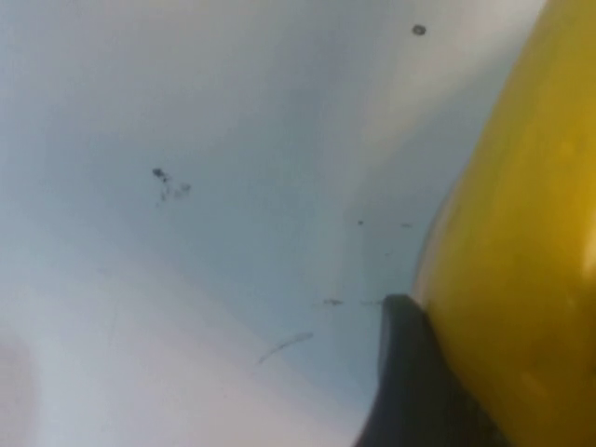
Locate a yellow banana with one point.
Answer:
(521, 262)

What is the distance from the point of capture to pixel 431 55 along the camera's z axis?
0.601 ft

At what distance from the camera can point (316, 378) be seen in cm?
21.2

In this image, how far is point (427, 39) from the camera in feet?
0.600
